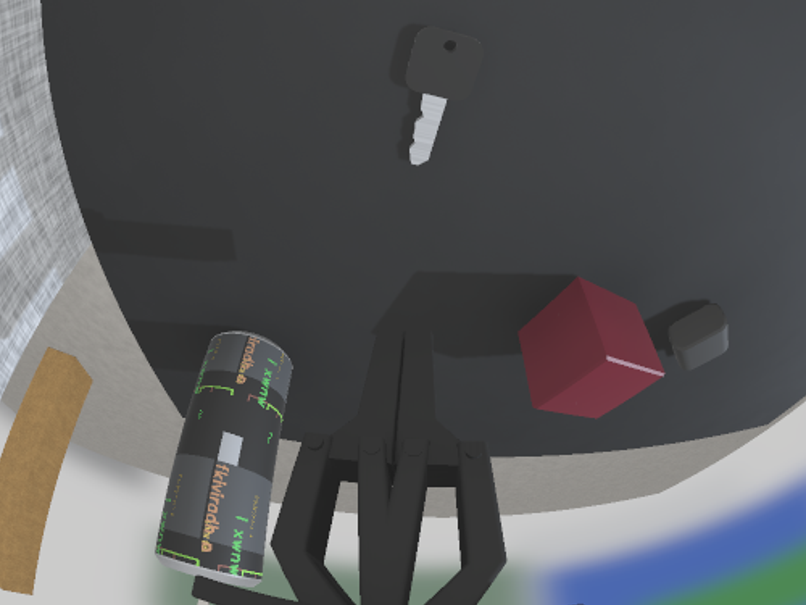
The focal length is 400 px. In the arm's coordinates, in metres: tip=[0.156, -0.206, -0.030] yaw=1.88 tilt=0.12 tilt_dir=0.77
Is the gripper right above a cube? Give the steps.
Cube: pixel (587, 352)
Spot straight below the gripper: (407, 253)
Error right in the picture ≈ 0.076 m
Error up in the picture ≈ -0.023 m
Picture right, in the arm's axes = (cos(yaw), sin(yaw)) = (cos(1.88), sin(1.88)) = (-0.304, 0.953)
Picture up, in the arm's axes = (-sin(yaw), cos(yaw)) = (-0.953, -0.304)
Move = error right × picture right + error up × picture up = 0.076 × (-0.304, 0.953) + (-0.023) × (-0.953, -0.304) = (-0.001, 0.079) m
Goal = tip + move = (0.156, -0.206) + (-0.001, 0.079) = (0.155, -0.127) m
Distance to move = √((-0.001)² + 0.079²) = 0.079 m
Lined up (within 0.02 m)? 0.079 ≥ 0.02, so no
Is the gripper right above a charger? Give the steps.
Charger: pixel (698, 336)
Spot straight below the gripper: (407, 253)
Error right in the picture ≈ 0.168 m
Error up in the picture ≈ -0.053 m
Picture right, in the arm's axes = (cos(yaw), sin(yaw)) = (cos(1.88), sin(1.88)) = (-0.304, 0.953)
Picture up, in the arm's axes = (-sin(yaw), cos(yaw)) = (-0.953, -0.304)
Move = error right × picture right + error up × picture up = 0.168 × (-0.304, 0.953) + (-0.053) × (-0.953, -0.304) = (-0.001, 0.176) m
Goal = tip + move = (0.156, -0.206) + (-0.001, 0.176) = (0.155, -0.030) m
Distance to move = √((-0.001)² + 0.176²) = 0.176 m
Lined up (within 0.02 m)? 0.176 ≥ 0.02, so no
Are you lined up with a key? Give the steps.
Key: pixel (439, 81)
Spot straight below the gripper: (407, 253)
Error right in the picture ≈ 0.012 m
Error up in the picture ≈ 0.075 m
Picture right, in the arm's axes = (cos(yaw), sin(yaw)) = (cos(1.88), sin(1.88)) = (-0.304, 0.953)
Picture up, in the arm's axes = (-sin(yaw), cos(yaw)) = (-0.953, -0.304)
Move = error right × picture right + error up × picture up = 0.012 × (-0.304, 0.953) + 0.075 × (-0.953, -0.304) = (-0.075, -0.011) m
Goal = tip + move = (0.156, -0.206) + (-0.075, -0.011) = (0.081, -0.217) m
Distance to move = √((-0.075)² + (-0.011)²) = 0.076 m
Lined up (within 0.02 m)? 0.076 ≥ 0.02, so no
